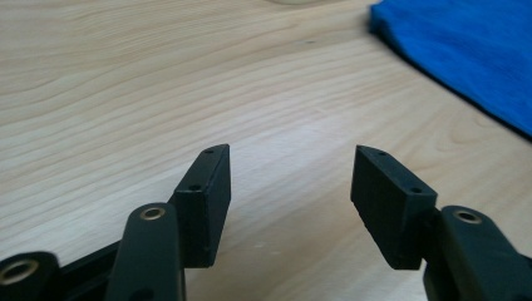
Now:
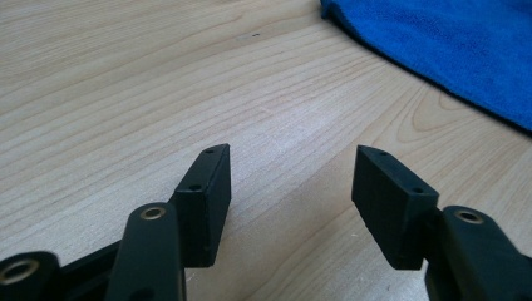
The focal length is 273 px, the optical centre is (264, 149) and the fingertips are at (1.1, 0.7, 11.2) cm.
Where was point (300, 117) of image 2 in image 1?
[350, 119]
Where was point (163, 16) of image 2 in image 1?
[228, 18]
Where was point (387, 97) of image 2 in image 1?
[428, 109]
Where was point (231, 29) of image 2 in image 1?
[288, 35]
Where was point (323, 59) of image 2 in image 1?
[370, 70]
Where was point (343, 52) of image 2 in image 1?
[388, 65]
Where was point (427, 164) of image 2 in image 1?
[463, 174]
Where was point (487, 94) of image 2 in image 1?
[519, 115]
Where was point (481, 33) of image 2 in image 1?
[516, 59]
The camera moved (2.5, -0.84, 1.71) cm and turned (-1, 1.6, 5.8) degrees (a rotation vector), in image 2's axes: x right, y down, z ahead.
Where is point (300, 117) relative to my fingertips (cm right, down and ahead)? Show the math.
Match in image 1: (350, 119)
Lens distortion: small
Corrected for the turn = (350, 119) rotated by (1, -1.6, -5.8) degrees = (338, 106)
Shift in x = 338 - 300 = 38 px
Pixels from centre = 338 - 264 = 74 px
Depth = (focal length * move right - pixels from centre * move ahead) / shift = (273 * 2.5 - 74 * 1.71) / 38 = (682.5 - 126.54) / 38 = 555.96 / 38 = 14.6 cm
Right of the camera = (x - centre x) * depth / focal length = (300 - 264) * 14.6 / 273 = 1.9 cm
Down from the camera = (y - centre y) * depth / focal length = (117 - 149) * 14.6 / 273 = -1.7 cm
From the fingertips = (right, down, depth) - fingertips = (1.9, -1.7, 14.6) - (1.1, 0.7, 11.2) = (0.8, -2.4, 3.4) cm
Between the fingers? no
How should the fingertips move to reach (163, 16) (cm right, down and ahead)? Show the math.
Match in image 1: (228, 18)
Lens distortion: small
Corrected for the turn = (228, 18) rotated by (1, -1.6, -5.8) degrees = (206, 16)
Shift in x = 206 - 163 = 43 px
Pixels from centre = 206 - 264 = -58 px
Depth = (focal length * move right - pixels from centre * move ahead) / shift = (273 * 2.5 - (-58) * 1.71) / 43 = (682.5 - (-99.18)) / 43 = 781.68 / 43 = 18.2 cm
Right of the camera = (x - centre x) * depth / focal length = (163 - 264) * 18.2 / 273 = -6.7 cm
Down from the camera = (y - centre y) * depth / focal length = (16 - 149) * 18.2 / 273 = -8.9 cm
From the fingertips = (right, down, depth) - fingertips = (-6.7, -8.9, 18.2) - (1.1, 0.7, 11.2) = (-7.8, -9.6, 7.0) cm
Between the fingers? no
